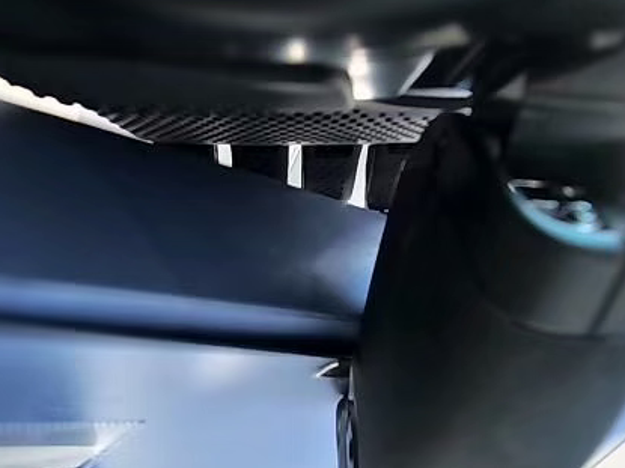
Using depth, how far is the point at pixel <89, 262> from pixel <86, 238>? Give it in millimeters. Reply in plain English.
The actual distance between the point at pixel <89, 262> and pixel <86, 238> is close to 7mm.
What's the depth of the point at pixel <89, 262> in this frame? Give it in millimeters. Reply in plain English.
The distance between the camera and the point at pixel <89, 262> comes out to 78mm.
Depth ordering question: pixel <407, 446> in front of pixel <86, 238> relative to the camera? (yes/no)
yes
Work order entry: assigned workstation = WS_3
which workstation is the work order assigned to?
It's assigned to WS_3.
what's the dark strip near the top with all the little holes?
It looks like a perforated black gripper finger with ribs.
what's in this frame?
A blurry close-up of black gripper-like parts, including a perforated strip along the top, in front of smooth blue surfaces with a bright background showing through gaps.
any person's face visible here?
No, no face in view.
